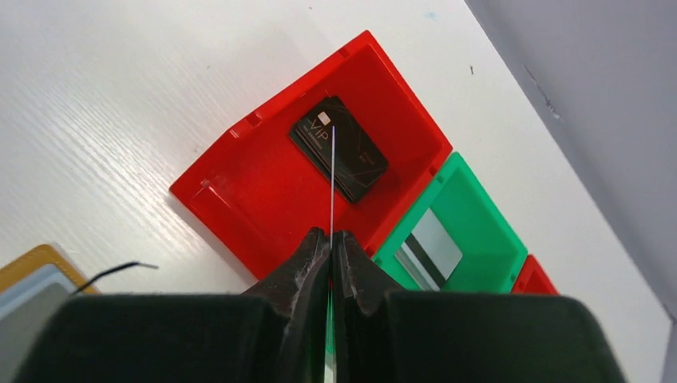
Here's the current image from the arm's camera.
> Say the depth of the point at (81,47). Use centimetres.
Around 23.3 cm.
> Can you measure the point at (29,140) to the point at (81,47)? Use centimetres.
About 7.2 cm apart.
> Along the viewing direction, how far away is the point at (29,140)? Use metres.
Its depth is about 0.212 m.
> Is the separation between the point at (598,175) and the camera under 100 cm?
yep
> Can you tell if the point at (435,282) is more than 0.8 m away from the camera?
nope
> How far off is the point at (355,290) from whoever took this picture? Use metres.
About 0.076 m from the camera.
